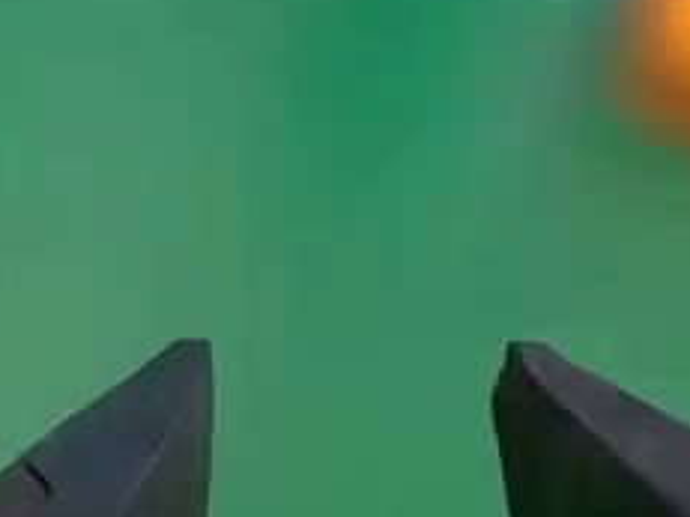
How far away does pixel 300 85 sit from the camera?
41.1 centimetres

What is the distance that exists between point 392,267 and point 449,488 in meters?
0.09

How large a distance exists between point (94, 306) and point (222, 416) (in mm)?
55

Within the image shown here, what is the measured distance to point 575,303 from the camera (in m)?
0.40

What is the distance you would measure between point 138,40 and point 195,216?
0.293 ft

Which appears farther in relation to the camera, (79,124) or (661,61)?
(661,61)

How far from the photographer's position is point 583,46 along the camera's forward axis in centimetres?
51.2

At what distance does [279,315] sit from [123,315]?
0.06 metres

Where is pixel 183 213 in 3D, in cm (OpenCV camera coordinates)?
(-5.9, -1.6, 34.7)

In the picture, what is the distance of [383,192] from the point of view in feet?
1.29

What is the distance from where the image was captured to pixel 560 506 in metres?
0.09

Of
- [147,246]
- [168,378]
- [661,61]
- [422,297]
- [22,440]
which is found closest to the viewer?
[168,378]

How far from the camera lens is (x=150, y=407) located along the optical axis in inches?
3.35

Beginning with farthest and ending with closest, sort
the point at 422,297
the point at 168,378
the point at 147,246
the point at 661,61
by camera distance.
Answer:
the point at 661,61 → the point at 422,297 → the point at 147,246 → the point at 168,378

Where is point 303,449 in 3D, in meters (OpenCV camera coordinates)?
(-0.014, 0.061, 0.313)

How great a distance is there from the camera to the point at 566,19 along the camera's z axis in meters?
0.52

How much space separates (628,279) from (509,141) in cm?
7.9

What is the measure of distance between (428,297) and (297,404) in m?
0.08

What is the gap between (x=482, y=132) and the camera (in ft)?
1.44

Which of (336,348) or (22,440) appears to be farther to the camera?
(336,348)

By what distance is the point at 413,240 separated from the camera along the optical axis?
0.38m

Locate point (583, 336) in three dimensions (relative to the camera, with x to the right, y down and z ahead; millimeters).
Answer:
(92, 30, 392)

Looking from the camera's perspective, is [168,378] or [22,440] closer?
[168,378]
